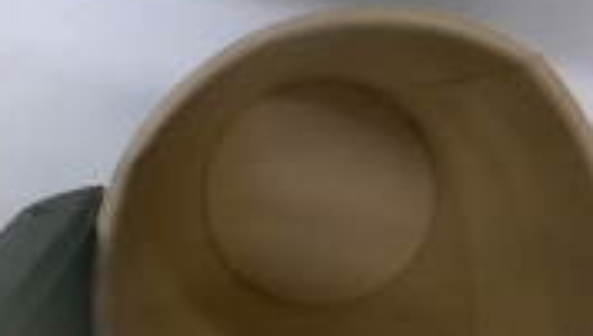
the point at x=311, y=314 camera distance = 16.4 centimeters
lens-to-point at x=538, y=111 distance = 8.9 centimeters
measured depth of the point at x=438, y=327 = 13.4 centimeters
